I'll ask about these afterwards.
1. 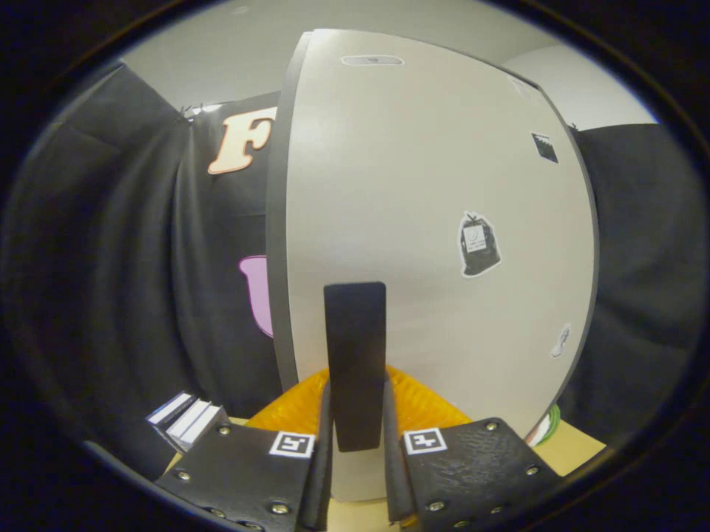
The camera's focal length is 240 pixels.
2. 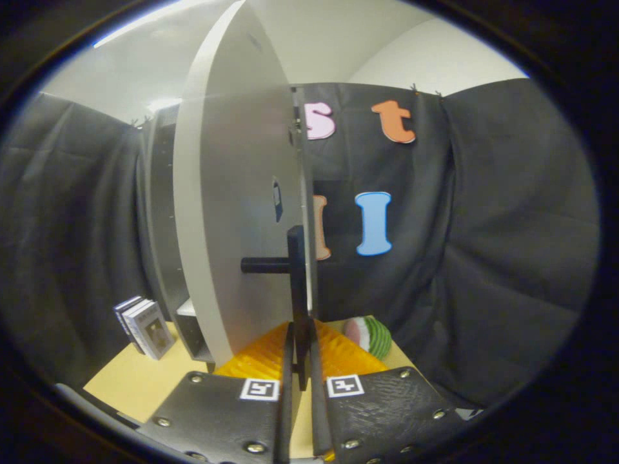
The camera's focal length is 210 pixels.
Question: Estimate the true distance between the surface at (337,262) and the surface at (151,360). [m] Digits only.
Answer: 0.912

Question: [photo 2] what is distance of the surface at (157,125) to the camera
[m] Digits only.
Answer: 0.337

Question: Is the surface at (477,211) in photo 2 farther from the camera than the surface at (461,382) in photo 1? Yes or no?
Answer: Yes

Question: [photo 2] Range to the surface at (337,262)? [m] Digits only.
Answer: 0.859

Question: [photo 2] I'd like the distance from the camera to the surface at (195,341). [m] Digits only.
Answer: 0.488

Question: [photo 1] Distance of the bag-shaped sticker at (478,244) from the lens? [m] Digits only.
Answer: 0.157

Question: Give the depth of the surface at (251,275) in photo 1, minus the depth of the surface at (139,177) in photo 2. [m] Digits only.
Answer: -0.199

